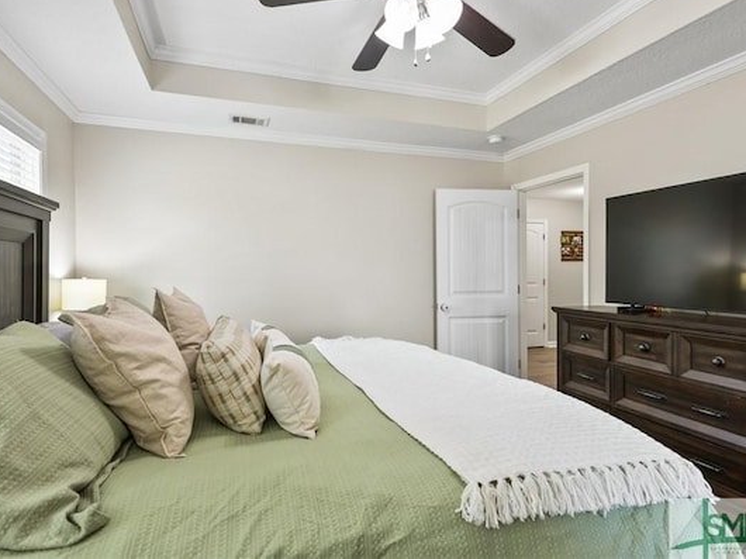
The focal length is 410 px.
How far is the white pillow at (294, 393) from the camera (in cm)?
122.2
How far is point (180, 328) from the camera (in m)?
1.638
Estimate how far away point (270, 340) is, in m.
1.891
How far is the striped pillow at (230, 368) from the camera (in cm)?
121.9
